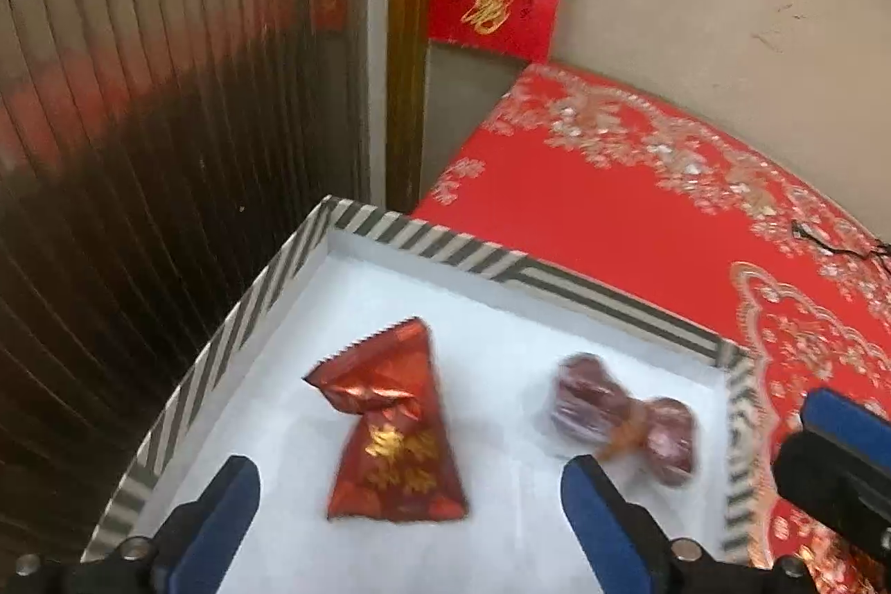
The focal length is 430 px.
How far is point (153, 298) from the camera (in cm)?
31.7
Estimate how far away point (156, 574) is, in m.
0.061
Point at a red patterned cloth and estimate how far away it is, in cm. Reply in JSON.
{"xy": [658, 199], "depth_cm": 28.3}
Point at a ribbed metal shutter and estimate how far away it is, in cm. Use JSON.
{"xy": [104, 144], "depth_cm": 20.9}
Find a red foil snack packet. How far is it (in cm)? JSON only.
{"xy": [391, 432], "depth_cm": 14.2}
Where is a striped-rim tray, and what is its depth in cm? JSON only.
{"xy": [429, 245], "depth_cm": 19.4}
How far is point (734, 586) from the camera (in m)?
0.054
